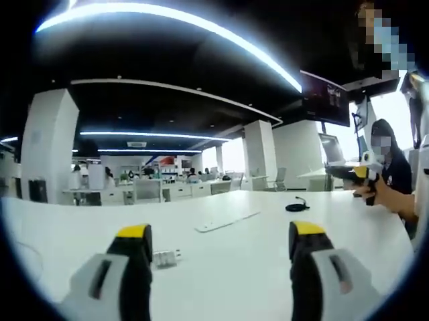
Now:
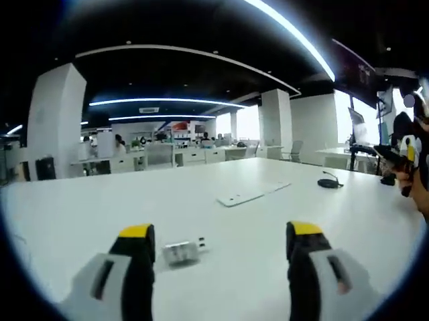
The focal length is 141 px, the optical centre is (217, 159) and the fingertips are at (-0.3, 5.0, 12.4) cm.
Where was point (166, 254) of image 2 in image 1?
[154, 258]
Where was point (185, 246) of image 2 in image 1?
[166, 253]
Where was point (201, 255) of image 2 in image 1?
[178, 262]
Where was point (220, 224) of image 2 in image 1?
[194, 243]
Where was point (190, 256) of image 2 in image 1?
[170, 261]
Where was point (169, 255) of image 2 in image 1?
[156, 259]
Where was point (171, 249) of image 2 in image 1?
[157, 255]
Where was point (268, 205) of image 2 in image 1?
[238, 230]
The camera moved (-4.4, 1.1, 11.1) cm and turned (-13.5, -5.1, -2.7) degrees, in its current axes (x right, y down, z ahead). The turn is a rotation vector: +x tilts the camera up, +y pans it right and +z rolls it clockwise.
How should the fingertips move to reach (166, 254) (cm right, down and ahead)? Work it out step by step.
Same point in image 1: (154, 258)
Lens distortion: too large to triangulate
Depth ≈ 14.3 cm
Right of the camera ≈ -6.6 cm
Down from the camera ≈ 12.3 cm
Offset = (right, down, depth) - fingertips = (-6.6, 12.3, 14.3) - (-0.3, 5.0, 12.4) = (-6.3, 7.3, 1.9) cm
Would the fingertips close on that exact spot? no
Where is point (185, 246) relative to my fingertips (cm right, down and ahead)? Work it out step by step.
Same point in image 1: (166, 253)
Lens distortion: too large to triangulate
Depth ≈ 15.4 cm
Right of the camera ≈ -4.2 cm
Down from the camera ≈ 11.3 cm
Offset = (right, down, depth) - fingertips = (-4.2, 11.3, 15.4) - (-0.3, 5.0, 12.4) = (-3.9, 6.3, 3.0) cm
Would the fingertips close on that exact spot? no
